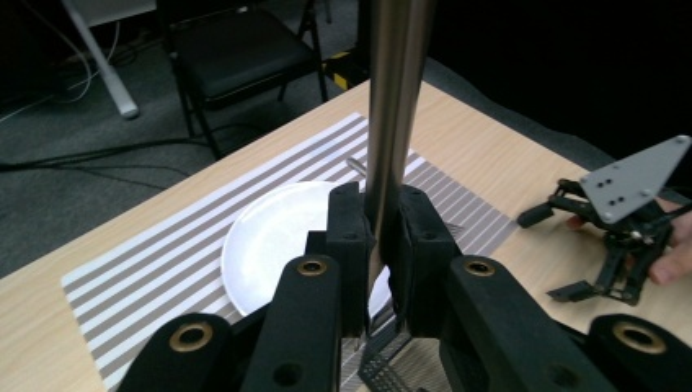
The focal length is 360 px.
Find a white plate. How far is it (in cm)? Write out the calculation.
Location: (275, 222)
Opposite edges: (227, 292), (314, 181)
Size in pixels = √((314 − 227)² + (292 − 181)²) = 141 px
True size ≈ 17.0 cm
Distance = focal length × true size / size in pixels = 360 × 17.0 / 141 = 43.4 cm
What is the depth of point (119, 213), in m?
1.264
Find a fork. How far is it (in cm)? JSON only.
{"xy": [354, 165], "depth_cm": 50.0}
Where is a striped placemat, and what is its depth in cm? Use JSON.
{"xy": [150, 281], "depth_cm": 39.2}
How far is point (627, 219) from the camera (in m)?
0.325
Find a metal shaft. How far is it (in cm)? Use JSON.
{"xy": [392, 74], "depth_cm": 6.1}
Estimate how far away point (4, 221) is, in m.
1.235
